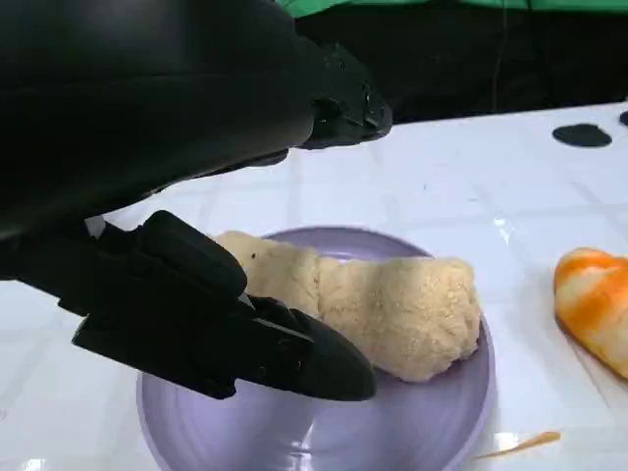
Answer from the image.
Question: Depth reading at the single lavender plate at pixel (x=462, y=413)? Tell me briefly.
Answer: In camera coordinates, the single lavender plate at pixel (x=462, y=413) has a depth of 19.1 centimeters.

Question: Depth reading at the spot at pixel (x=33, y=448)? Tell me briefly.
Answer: In camera coordinates, the spot at pixel (x=33, y=448) has a depth of 21.5 centimeters.

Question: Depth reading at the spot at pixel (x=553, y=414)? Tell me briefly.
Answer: In camera coordinates, the spot at pixel (x=553, y=414) has a depth of 19.8 centimeters.

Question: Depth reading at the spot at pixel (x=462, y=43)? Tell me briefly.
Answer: In camera coordinates, the spot at pixel (x=462, y=43) has a depth of 71.7 centimeters.

